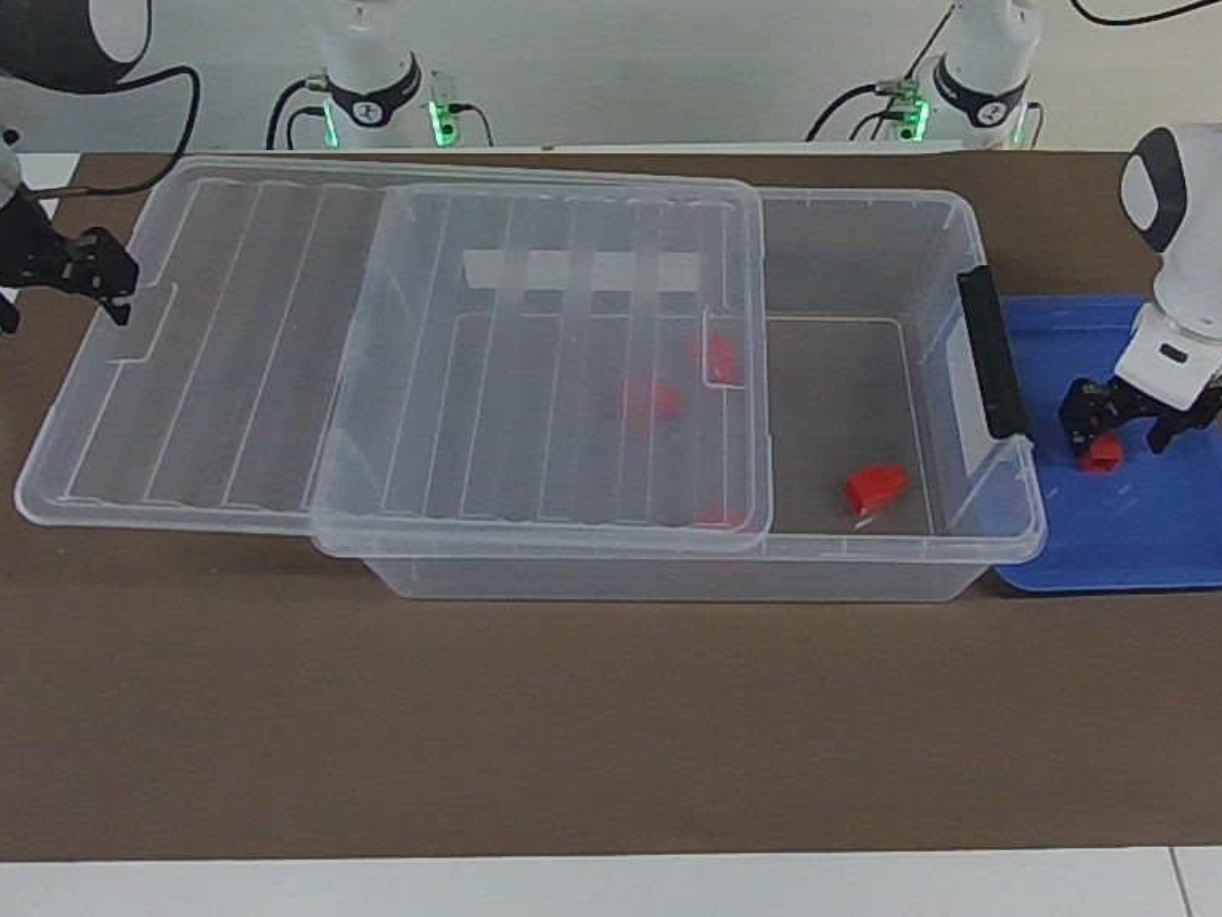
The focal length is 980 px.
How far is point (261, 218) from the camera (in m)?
0.923
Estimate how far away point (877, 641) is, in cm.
88.9
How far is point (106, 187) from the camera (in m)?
1.194
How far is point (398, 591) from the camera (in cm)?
90.1
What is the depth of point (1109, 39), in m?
1.909
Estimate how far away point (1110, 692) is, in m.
0.862
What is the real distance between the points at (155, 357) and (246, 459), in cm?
14.4
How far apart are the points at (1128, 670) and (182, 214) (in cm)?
96.1
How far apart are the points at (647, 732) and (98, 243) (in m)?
0.593
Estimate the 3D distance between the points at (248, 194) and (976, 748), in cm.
82.8
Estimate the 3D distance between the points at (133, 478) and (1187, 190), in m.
0.852
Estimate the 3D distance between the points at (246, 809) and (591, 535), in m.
0.371
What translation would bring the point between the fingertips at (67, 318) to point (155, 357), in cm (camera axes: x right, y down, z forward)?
7.2, 3.3, 0.5
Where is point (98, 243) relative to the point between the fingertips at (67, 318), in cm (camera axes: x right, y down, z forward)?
7.2, -5.6, -7.8
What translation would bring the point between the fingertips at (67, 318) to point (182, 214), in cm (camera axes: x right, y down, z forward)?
5.3, -10.0, 8.8
